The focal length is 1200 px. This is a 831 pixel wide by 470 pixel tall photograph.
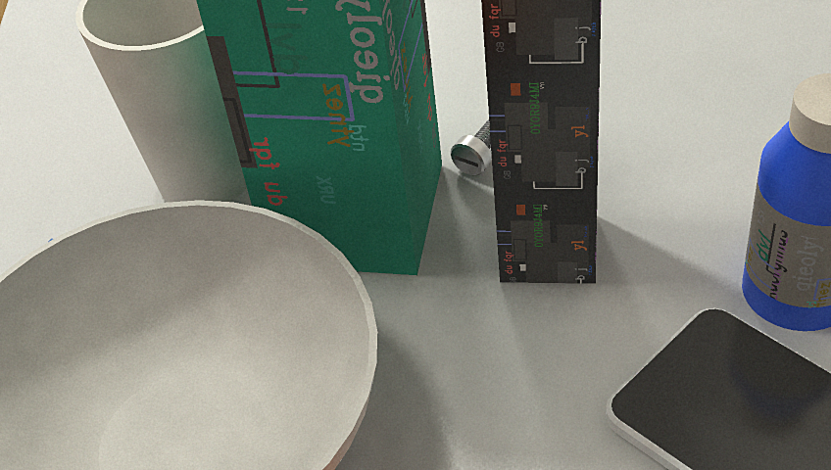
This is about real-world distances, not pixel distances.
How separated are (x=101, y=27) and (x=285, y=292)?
0.150 metres

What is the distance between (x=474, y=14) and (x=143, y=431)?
307mm

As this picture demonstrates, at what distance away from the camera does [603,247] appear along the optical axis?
53.4cm

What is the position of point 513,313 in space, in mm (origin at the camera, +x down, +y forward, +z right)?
(34, 512, 42)

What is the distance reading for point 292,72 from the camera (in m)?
0.458

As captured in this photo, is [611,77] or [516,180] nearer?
[516,180]

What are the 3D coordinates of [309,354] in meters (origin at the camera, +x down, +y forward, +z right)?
(0.049, 0.487, -0.043)

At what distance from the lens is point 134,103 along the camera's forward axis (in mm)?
522

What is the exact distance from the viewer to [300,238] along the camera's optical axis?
19.05 inches

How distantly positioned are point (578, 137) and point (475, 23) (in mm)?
216

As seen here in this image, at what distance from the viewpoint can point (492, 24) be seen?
425 mm

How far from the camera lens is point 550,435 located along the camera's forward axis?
468mm

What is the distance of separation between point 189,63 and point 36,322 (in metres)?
0.125

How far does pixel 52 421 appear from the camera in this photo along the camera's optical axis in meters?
0.481

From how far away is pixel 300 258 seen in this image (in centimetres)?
48.9

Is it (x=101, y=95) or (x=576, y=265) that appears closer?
(x=576, y=265)

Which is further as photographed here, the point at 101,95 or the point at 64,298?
the point at 101,95
